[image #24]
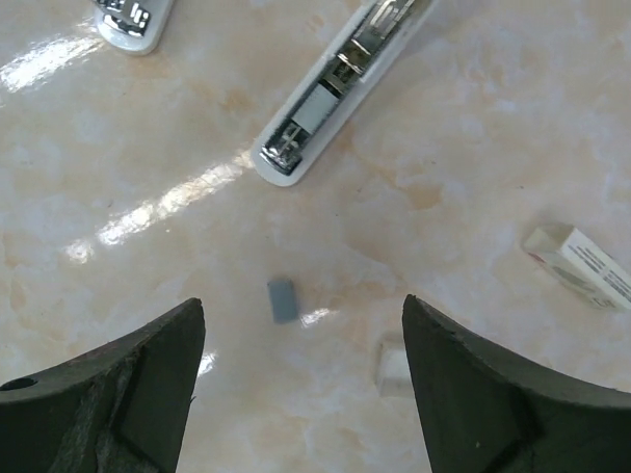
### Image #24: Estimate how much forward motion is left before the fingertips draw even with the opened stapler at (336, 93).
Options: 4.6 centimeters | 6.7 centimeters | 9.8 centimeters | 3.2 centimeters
9.8 centimeters

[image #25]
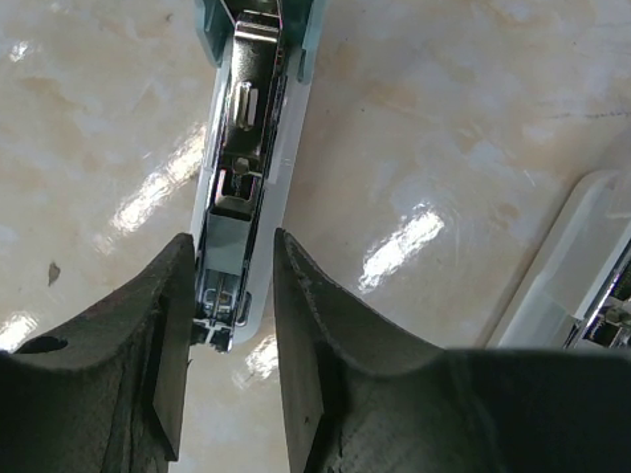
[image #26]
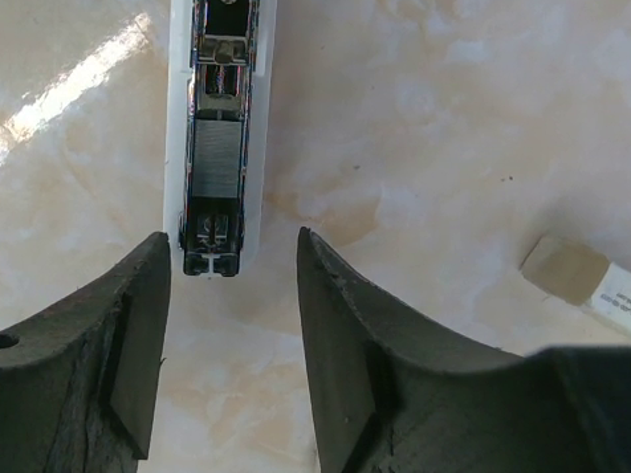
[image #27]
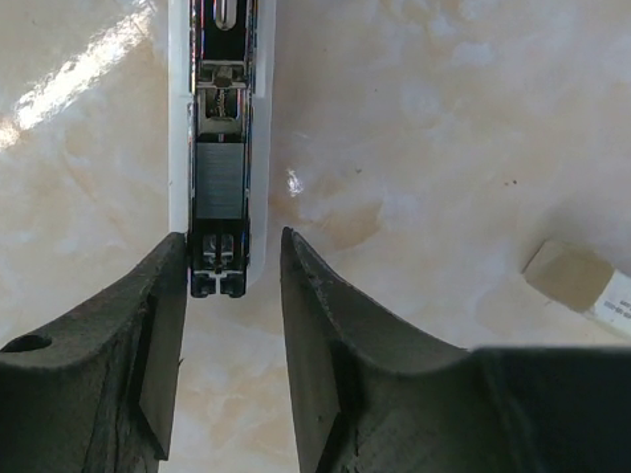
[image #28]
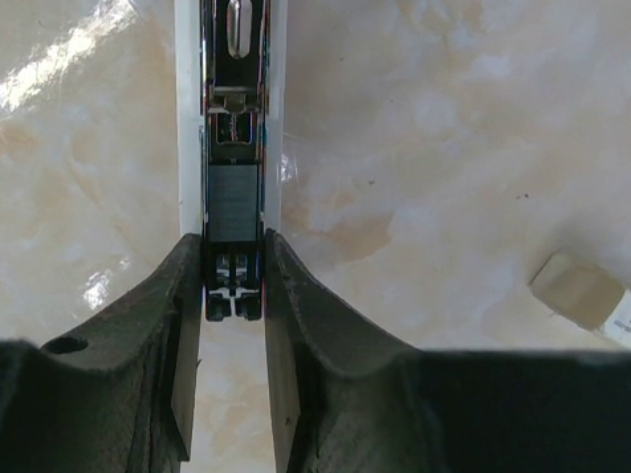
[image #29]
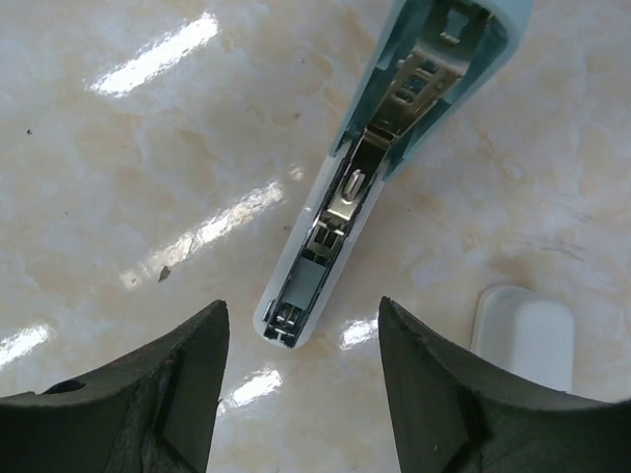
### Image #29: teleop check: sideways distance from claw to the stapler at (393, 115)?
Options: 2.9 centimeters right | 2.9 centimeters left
2.9 centimeters right

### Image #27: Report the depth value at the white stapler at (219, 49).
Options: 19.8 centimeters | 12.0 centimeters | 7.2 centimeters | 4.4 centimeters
12.0 centimeters

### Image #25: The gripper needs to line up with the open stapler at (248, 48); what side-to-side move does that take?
0.4 centimeters right

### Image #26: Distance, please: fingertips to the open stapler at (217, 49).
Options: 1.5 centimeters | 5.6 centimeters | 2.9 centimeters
5.6 centimeters

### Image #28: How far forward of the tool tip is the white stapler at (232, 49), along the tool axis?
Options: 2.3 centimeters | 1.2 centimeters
1.2 centimeters

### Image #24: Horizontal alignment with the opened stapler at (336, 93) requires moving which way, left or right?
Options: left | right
right

